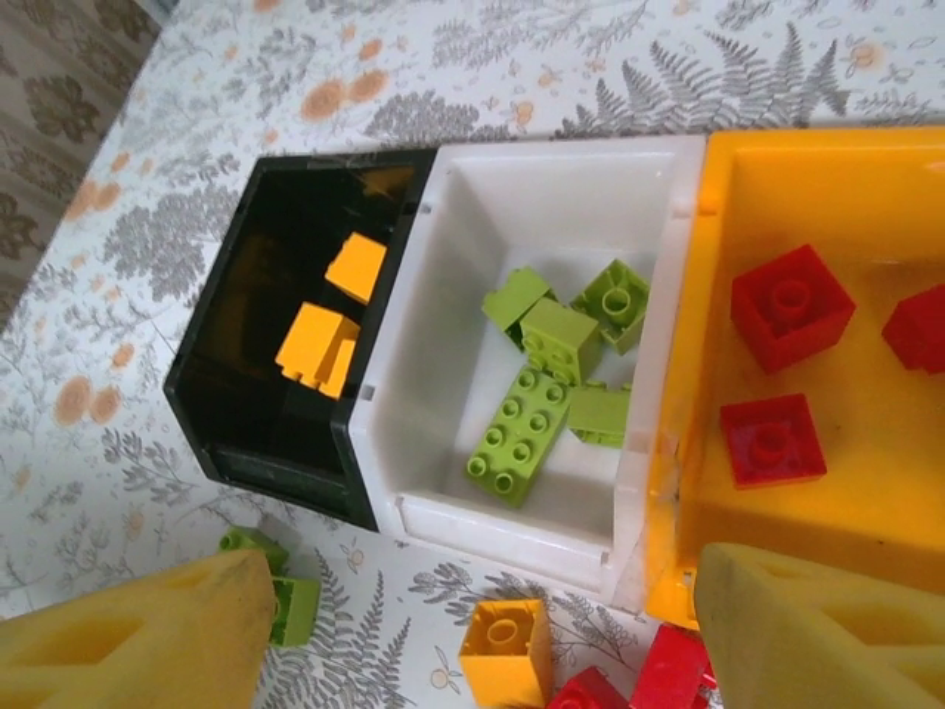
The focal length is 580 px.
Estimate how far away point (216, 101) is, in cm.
51.4
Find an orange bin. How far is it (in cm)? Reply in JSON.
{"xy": [858, 195], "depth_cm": 21.6}
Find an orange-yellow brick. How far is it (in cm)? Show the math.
Location: (507, 643)
Edge pixels: (459, 653), (550, 653)
Size in the image = 550 - 459 = 91 px
True size ≈ 3.8 cm
Depth = focal length * true size / size in the image = 580 * 3.8 / 91 = 24.2 cm
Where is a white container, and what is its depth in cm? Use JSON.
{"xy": [552, 207], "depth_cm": 27.8}
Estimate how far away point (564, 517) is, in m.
0.267
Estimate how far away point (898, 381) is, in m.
0.233
